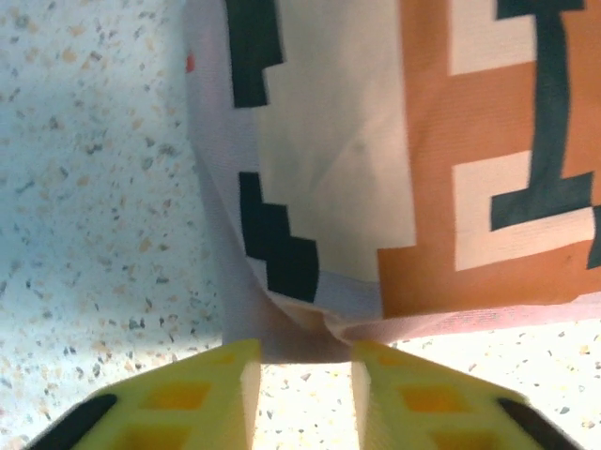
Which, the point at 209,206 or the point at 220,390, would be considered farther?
the point at 209,206

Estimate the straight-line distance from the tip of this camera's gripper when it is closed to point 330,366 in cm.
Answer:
3.4

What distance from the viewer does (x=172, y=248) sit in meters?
0.112

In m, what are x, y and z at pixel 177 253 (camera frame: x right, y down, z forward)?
(-0.038, 0.009, 0.112)

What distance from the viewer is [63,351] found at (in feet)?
0.386

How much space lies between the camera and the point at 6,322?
11.5 centimetres

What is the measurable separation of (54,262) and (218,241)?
0.051 metres

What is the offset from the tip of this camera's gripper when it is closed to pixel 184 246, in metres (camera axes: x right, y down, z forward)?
(-0.037, -0.028, 0.019)

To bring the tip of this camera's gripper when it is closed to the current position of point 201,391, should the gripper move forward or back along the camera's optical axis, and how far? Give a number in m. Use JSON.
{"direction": "back", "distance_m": 0.024}

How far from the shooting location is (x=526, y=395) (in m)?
0.129

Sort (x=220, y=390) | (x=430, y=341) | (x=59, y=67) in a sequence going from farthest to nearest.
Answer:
(x=430, y=341), (x=59, y=67), (x=220, y=390)

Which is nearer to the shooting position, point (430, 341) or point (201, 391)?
point (201, 391)

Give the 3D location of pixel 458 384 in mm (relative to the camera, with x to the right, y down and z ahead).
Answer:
(30, 30, 68)

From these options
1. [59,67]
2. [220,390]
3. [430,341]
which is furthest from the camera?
[430,341]

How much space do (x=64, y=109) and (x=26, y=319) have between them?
67 mm

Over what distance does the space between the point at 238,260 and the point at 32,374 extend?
0.268ft

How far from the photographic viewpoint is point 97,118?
104 mm

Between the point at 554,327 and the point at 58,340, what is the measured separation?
0.544ft

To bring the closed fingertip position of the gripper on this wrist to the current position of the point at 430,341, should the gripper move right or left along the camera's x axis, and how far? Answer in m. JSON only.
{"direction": "right", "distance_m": 0.043}

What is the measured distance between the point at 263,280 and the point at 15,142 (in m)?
0.083

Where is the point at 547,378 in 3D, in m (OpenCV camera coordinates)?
(0.088, 0.055, 0.128)

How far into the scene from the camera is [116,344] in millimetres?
118

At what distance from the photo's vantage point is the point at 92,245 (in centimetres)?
11.1

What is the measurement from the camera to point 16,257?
111 millimetres

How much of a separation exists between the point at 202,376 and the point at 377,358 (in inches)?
1.43

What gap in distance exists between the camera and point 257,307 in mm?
105
